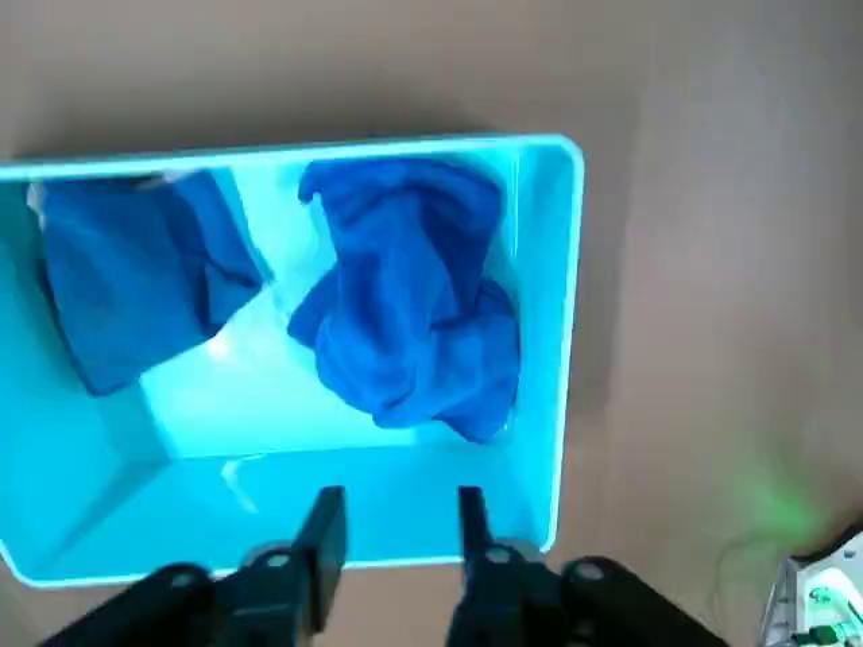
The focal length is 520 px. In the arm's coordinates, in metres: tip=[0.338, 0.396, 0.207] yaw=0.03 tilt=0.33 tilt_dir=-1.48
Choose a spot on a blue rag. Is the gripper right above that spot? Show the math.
Blue rag: at (411, 336)
Going straight down, the gripper lands at: (411, 315)
Error right in the picture ≈ 0.000 m
Error up in the picture ≈ -0.013 m
Picture right, in the arm's axes = (cos(yaw), sin(yaw)) = (cos(0.03), sin(0.03)) = (1.000, 0.030)
Picture up, in the arm's axes = (-sin(yaw), cos(yaw)) = (-0.030, 1.000)
Move = error right × picture right + error up × picture up = 0.000 × (1.000, 0.030) + (-0.013) × (-0.030, 1.000) = (0.000, -0.013) m
Goal = tip + move = (0.338, 0.396) + (0.000, -0.013) = (0.338, 0.383) m
Distance to move = √(0.000² + (-0.013)²) = 0.013 m
Lined up (within 0.02 m)? 0.013 < 0.02, so yes
